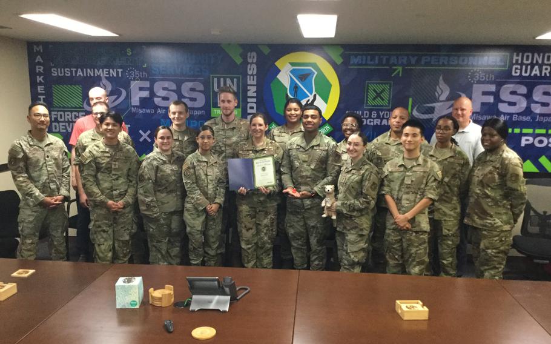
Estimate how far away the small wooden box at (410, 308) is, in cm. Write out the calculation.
Edge pixels: (395, 309), (429, 309)
Actual size across the view ≈ 16.1 cm
Size in the image = 429 − 395 = 34 px
Focal length ≈ 400 px
Distance from the camera = focal length × actual size ÷ size in the image = 400 × 16.1 ÷ 34 = 189.4 cm
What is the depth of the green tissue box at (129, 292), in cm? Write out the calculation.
Edge pixels: (129, 276), (129, 308)
Actual size across the view ≈ 15.9 cm
Size in the image = 308 − 276 = 32 px
Distance from the camera = focal length × actual size ÷ size in the image = 400 × 15.9 ÷ 32 = 198.8 cm
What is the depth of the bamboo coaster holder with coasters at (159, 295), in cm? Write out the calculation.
Edge pixels: (148, 295), (174, 295)
Actual size across the view ≈ 13.0 cm
Size in the image = 174 − 148 = 26 px
Distance from the camera = focal length × actual size ÷ size in the image = 400 × 13.0 ÷ 26 = 200.0 cm
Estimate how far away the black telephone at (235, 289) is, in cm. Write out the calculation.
Edge pixels: (224, 276), (238, 300)
Actual size across the view ≈ 13.9 cm
Size in the image = √((238 − 224)² + (300 − 276)²) = 28 px
Distance from the camera = focal length × actual size ÷ size in the image = 400 × 13.9 ÷ 28 = 198.6 cm
